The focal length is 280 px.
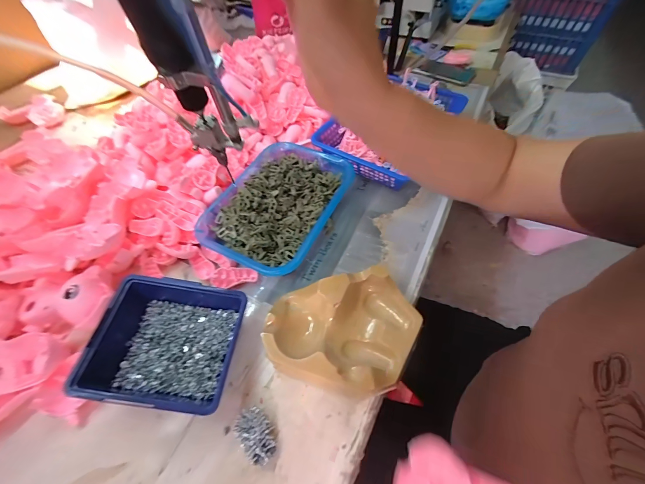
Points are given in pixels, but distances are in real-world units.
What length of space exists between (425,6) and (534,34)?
0.645 metres

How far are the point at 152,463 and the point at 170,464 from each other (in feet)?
0.071

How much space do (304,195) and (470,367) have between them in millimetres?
440

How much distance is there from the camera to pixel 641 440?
0.530ft

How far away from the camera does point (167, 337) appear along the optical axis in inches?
15.06

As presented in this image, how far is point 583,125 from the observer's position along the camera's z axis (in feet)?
3.261

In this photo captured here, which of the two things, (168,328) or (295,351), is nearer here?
(295,351)

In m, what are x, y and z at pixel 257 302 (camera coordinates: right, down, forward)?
(-0.097, 0.092, 0.427)

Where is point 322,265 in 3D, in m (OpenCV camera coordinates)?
(0.000, 0.038, 0.458)

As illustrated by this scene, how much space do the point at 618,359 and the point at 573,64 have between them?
144.6 cm

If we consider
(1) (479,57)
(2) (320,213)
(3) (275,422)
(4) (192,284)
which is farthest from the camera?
(1) (479,57)

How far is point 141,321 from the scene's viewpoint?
0.386 metres

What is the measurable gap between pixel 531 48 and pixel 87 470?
172.5 centimetres

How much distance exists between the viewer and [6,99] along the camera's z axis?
2.406 feet

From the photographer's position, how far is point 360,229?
0.494 metres

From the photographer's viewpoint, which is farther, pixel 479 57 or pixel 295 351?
pixel 479 57

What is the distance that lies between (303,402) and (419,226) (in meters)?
0.325

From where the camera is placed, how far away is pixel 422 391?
0.524 metres

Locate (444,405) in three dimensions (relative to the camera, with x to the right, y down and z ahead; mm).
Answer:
(218, 292, 506)

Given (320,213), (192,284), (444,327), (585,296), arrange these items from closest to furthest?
(585,296) → (192,284) → (320,213) → (444,327)

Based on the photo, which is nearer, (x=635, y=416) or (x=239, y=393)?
(x=635, y=416)

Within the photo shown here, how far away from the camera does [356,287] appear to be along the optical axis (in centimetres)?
40.4

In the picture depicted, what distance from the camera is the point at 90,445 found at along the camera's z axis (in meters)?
0.335
